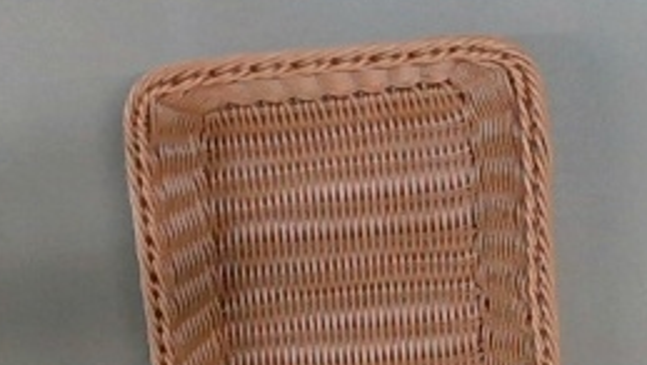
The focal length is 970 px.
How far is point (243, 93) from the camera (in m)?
0.601
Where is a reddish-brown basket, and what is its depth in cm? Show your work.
Position in the image: (345, 236)
Opposite edges: (151, 338), (554, 303)
Size in pixels = √((554 − 151)² + (338 − 303)²) = 405 px
True size ≈ 24.2 cm
Distance from the camera = focal length × true size ÷ size in pixels = 970 × 24.2 ÷ 405 = 58.0 cm
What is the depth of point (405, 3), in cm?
60.6
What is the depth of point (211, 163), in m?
0.623
